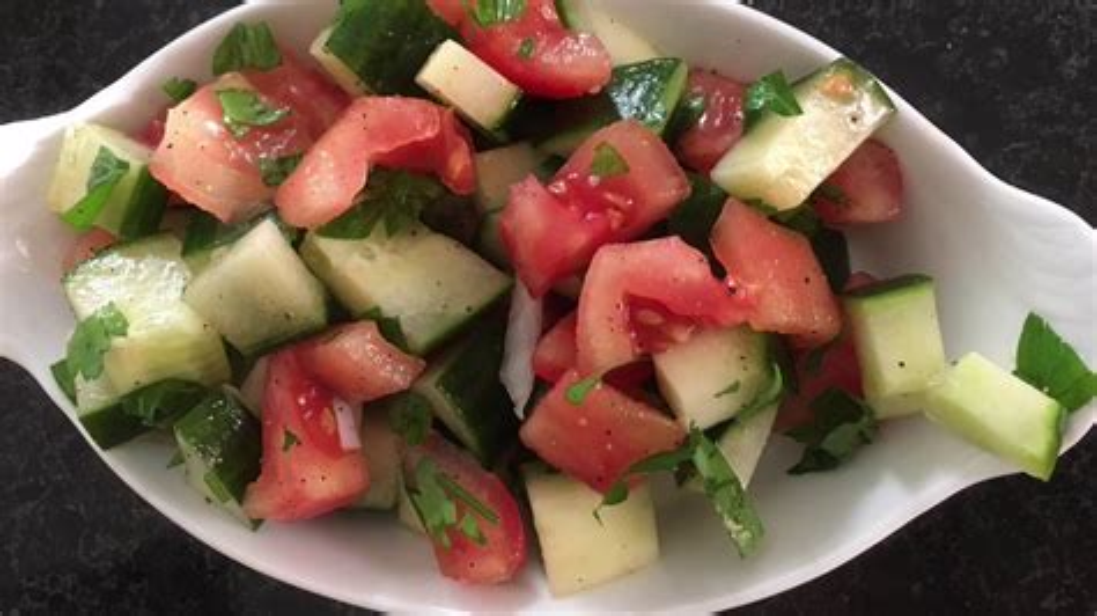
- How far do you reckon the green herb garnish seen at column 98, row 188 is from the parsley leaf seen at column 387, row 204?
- approx. 4.6 cm
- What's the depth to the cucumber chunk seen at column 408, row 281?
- approx. 37.0 cm
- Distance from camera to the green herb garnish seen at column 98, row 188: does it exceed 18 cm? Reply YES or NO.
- YES
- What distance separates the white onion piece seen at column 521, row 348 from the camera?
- approx. 37.4 cm
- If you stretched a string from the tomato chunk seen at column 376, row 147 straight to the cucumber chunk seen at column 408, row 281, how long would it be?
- approx. 2.2 cm
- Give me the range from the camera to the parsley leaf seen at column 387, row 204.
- approx. 37.2 cm
